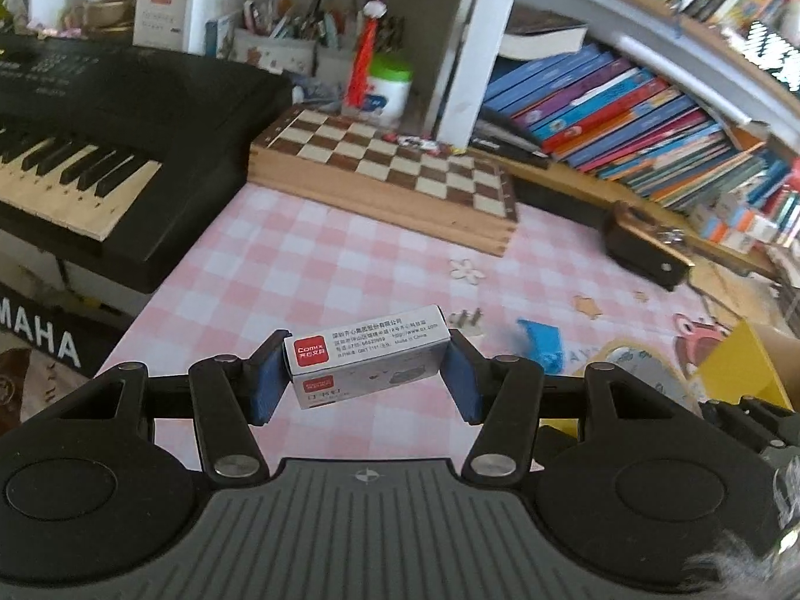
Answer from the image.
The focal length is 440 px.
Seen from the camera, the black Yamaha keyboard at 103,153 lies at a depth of 41.2 centimeters.
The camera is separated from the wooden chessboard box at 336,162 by 44.1 centimeters.
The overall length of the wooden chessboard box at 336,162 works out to 28.4 centimeters.
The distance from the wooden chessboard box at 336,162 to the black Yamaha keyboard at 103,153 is 26.0 centimeters.
